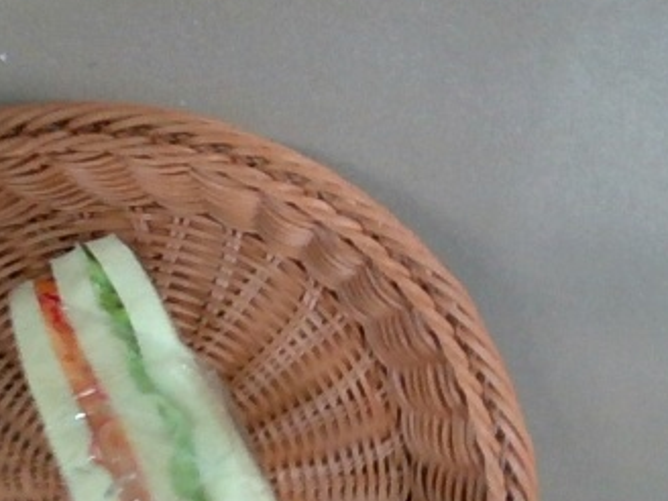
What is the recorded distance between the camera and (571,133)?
0.296m

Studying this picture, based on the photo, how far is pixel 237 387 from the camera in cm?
29.1

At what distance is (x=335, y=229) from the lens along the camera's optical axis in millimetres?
242

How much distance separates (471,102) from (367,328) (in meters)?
0.089

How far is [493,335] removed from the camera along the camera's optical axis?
308 millimetres

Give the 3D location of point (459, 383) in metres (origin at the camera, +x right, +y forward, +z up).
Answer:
(0.039, 0.254, -0.043)

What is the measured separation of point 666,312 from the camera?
0.309 meters

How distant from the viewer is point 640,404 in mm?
315

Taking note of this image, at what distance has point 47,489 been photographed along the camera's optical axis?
0.299 m

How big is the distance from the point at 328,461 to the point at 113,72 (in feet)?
0.543

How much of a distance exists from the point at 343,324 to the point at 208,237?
5.9 cm

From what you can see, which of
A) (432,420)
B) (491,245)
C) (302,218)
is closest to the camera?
(302,218)

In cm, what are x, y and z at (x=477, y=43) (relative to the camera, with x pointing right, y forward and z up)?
(4.9, 29.0, 7.2)

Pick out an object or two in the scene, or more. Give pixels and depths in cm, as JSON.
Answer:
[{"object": "sandwich", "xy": [149, 467], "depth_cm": 21.0}]

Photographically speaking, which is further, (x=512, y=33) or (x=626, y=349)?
(x=626, y=349)

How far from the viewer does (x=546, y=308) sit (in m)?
0.307

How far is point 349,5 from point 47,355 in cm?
15.9

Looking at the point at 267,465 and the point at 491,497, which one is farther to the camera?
the point at 267,465
